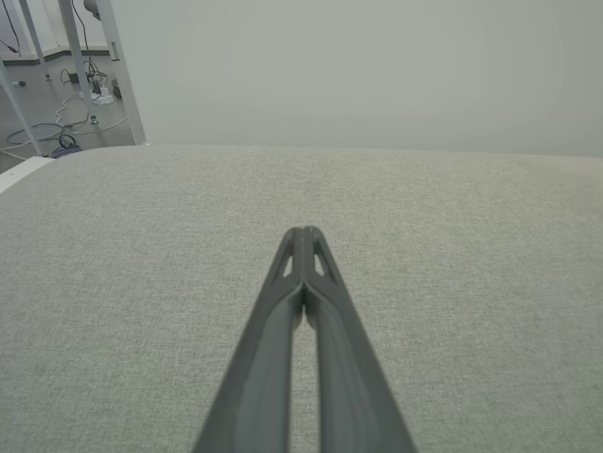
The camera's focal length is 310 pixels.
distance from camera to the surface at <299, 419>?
About 17.4 cm.

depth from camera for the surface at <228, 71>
About 59.9 cm.

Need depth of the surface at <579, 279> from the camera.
About 25.7 cm.

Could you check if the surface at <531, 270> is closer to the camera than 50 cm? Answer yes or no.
Yes.

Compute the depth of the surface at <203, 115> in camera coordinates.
About 66.0 cm.

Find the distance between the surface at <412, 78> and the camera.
About 60.4 cm.

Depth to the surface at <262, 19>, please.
About 53.8 cm.

